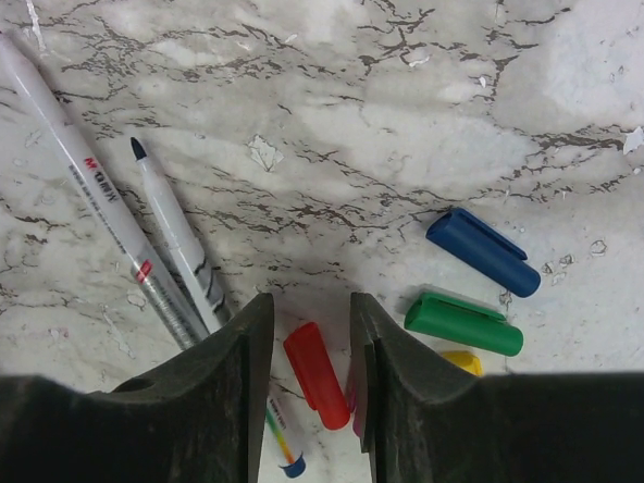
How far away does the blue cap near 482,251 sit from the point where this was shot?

approximately 13.8 centimetres

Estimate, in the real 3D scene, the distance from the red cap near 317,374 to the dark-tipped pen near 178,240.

approximately 6.7 centimetres

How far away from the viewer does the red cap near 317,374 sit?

approximately 15.2 centimetres

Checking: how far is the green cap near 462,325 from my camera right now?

approximately 14.6 centimetres

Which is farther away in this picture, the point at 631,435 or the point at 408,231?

the point at 408,231

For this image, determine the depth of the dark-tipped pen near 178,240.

approximately 14.1 centimetres

